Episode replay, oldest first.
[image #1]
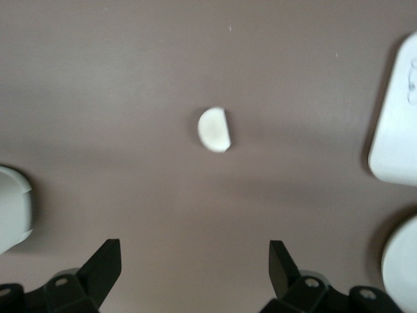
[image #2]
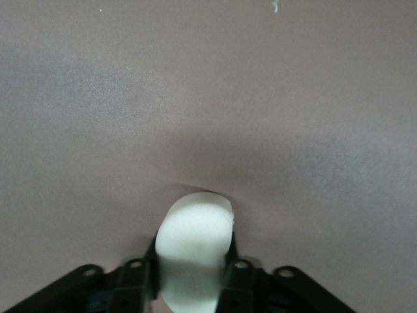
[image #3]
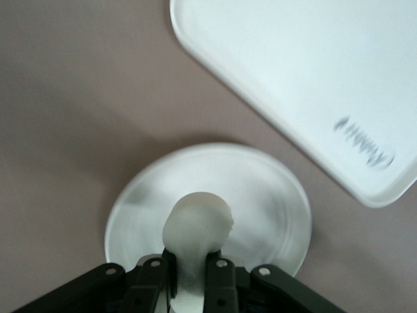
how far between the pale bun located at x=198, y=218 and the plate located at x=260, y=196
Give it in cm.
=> 14.4 cm
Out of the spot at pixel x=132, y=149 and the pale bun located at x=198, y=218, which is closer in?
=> the pale bun located at x=198, y=218
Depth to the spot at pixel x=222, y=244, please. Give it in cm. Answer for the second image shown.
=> 13.1 cm
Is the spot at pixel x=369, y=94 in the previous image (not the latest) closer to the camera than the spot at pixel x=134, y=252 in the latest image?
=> yes
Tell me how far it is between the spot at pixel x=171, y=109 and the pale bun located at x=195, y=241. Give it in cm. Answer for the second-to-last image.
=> 7.7 cm
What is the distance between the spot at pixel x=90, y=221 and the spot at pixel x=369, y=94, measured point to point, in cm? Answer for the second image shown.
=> 19.1 cm
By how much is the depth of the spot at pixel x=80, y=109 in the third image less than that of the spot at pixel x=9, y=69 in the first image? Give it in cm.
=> 16.7 cm
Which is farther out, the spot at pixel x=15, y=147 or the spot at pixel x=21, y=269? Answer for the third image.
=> the spot at pixel x=21, y=269
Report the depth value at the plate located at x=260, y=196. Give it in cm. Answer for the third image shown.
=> 25.5 cm
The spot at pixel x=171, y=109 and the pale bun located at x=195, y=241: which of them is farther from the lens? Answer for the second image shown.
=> the spot at pixel x=171, y=109
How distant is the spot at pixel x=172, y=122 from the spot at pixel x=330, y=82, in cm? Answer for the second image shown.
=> 9.9 cm
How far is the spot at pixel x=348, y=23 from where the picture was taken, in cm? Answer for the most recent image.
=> 22.5 cm
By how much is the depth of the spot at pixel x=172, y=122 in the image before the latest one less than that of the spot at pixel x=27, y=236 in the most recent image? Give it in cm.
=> 8.3 cm
